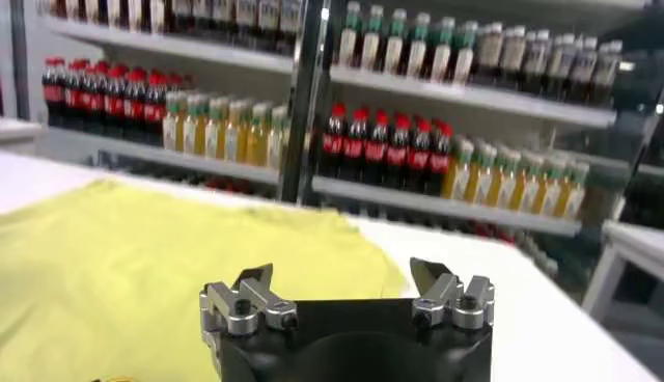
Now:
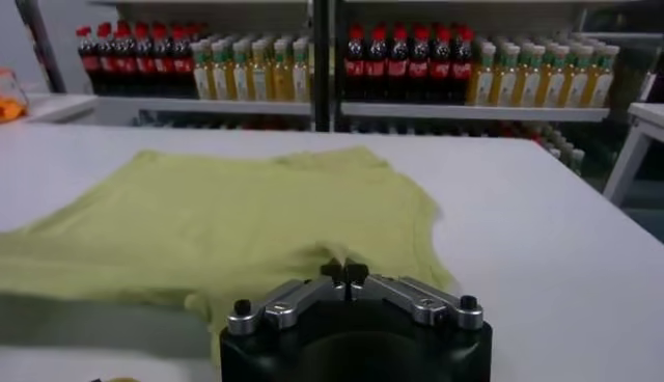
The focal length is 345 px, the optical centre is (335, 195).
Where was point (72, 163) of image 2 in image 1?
out of view
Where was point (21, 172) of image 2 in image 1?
out of view
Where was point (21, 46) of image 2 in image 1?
out of view
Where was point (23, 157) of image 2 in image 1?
out of view
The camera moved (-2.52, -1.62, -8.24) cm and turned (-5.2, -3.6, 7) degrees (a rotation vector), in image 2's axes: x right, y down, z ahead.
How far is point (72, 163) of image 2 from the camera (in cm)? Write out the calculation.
Match in image 1: out of view, so can't triangulate
Estimated depth: about 62.1 cm
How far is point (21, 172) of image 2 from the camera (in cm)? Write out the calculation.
Match in image 1: out of view, so can't triangulate
Estimated depth: about 58.7 cm
